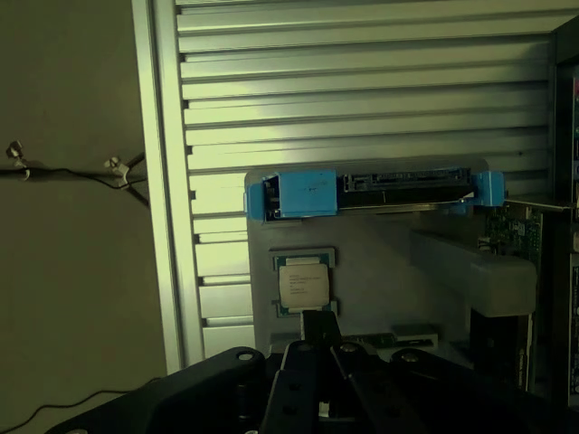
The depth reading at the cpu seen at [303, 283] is 30.1 cm.
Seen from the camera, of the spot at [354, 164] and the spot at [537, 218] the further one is the spot at [354, 164].
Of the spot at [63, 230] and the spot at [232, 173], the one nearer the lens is the spot at [232, 173].
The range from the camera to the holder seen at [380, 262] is 31.6 cm.
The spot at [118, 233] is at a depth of 113.8 cm.
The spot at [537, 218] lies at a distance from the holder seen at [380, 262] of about 12.3 cm.
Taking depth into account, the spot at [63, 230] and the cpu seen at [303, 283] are 112.2 cm apart.
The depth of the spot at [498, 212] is 27.0 cm.
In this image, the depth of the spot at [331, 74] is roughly 30.7 cm.
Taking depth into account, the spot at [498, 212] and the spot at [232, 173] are 21.8 cm apart.
